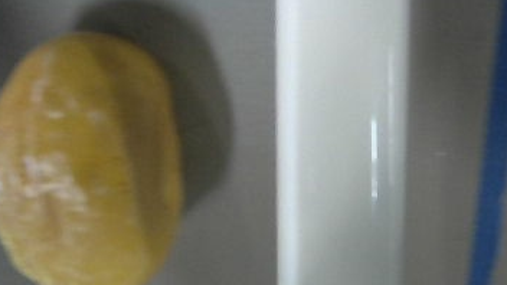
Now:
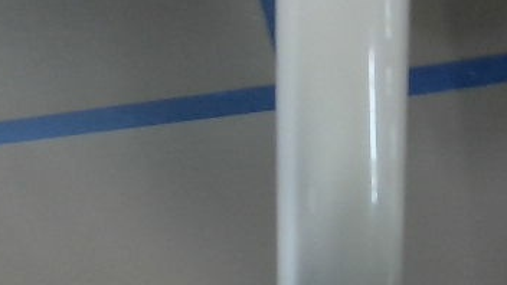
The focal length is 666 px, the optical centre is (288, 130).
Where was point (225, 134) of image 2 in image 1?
out of view
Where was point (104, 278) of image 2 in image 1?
out of view
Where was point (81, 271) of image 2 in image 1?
out of view
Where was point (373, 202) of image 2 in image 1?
moved
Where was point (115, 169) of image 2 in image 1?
out of view
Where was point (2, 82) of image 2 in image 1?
out of view
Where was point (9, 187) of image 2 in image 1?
out of view
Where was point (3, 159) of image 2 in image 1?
out of view
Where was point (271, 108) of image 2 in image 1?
out of view
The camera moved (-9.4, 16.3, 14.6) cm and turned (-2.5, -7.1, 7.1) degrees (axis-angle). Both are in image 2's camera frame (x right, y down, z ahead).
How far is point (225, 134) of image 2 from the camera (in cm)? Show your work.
In image 1: out of view, so can't triangulate
Depth ≈ 23.5 cm
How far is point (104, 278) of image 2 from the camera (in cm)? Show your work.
In image 1: out of view, so can't triangulate
Depth ≈ 29.1 cm
